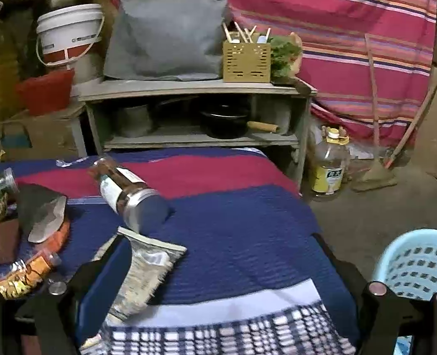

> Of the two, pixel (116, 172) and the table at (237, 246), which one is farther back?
pixel (116, 172)
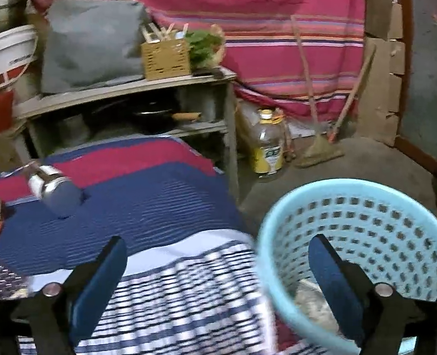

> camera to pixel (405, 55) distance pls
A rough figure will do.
around 1121mm
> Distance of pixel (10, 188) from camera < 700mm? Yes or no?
yes
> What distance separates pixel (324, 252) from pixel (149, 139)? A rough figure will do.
around 463mm
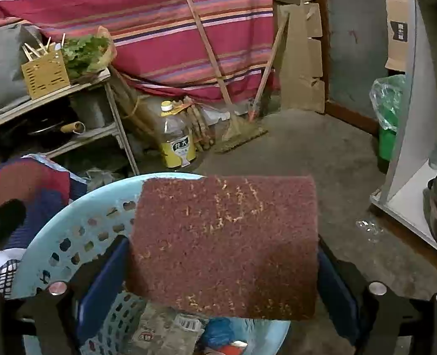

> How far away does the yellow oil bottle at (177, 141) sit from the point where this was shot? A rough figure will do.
around 1108mm
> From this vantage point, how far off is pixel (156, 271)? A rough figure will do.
around 103mm
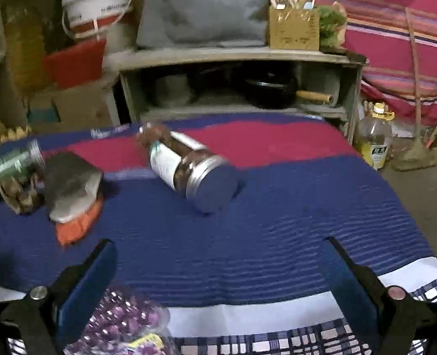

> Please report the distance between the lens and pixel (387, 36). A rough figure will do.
around 902mm
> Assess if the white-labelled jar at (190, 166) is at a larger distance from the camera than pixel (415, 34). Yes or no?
no
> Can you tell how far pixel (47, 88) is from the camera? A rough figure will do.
around 744mm
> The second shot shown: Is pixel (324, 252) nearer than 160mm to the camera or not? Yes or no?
yes
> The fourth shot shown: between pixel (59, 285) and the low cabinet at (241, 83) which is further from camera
the low cabinet at (241, 83)
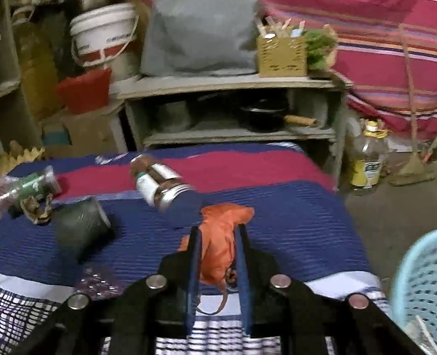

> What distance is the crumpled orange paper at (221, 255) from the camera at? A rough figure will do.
around 113mm
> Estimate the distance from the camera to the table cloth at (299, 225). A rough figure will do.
around 308mm
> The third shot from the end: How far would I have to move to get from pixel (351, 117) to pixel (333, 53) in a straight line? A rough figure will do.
around 388mm
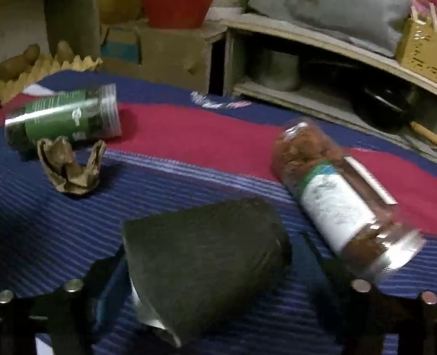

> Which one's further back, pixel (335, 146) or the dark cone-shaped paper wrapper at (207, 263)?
pixel (335, 146)
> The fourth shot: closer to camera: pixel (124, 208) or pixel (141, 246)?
pixel (141, 246)
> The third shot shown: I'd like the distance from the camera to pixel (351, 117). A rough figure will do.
around 1345mm
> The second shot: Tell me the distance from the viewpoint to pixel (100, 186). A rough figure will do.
around 379mm
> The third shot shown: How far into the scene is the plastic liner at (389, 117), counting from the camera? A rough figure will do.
around 711mm
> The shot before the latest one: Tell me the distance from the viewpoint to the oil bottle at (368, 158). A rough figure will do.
around 1002mm
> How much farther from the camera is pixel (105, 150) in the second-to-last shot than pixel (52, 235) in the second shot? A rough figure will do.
472mm
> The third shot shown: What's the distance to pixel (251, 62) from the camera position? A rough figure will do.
around 1375mm
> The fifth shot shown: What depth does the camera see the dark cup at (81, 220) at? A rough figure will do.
around 299mm
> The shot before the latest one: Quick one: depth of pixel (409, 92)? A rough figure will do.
around 1022mm
